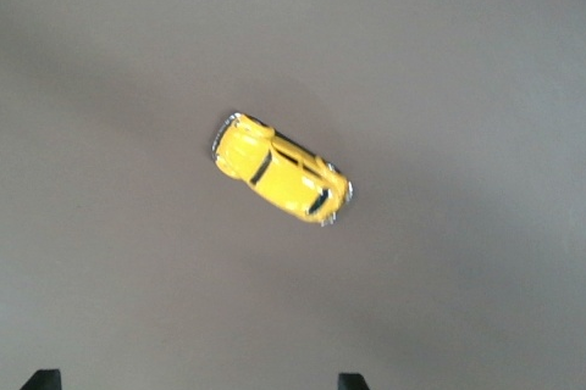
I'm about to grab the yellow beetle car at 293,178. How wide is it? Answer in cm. 5
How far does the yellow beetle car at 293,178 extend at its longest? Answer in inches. 4
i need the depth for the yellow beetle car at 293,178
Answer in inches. 14
